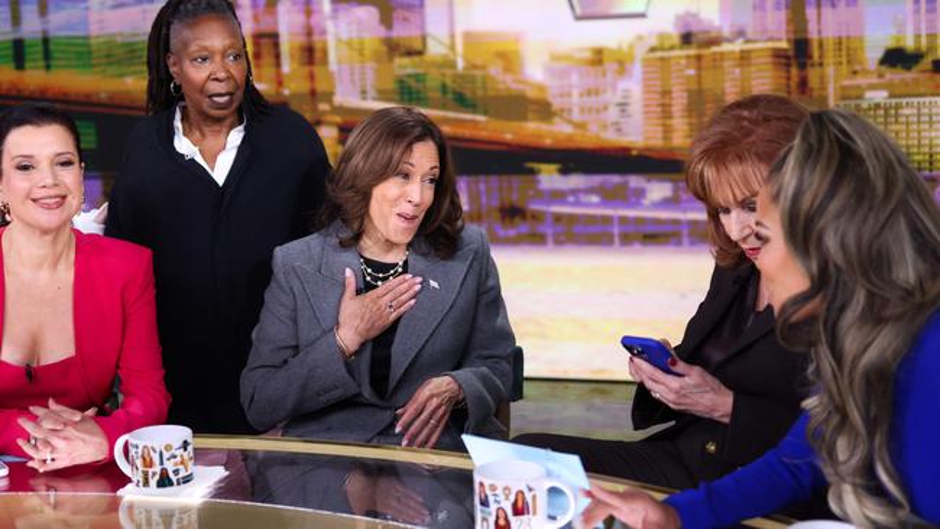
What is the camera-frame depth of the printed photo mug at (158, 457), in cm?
168.6
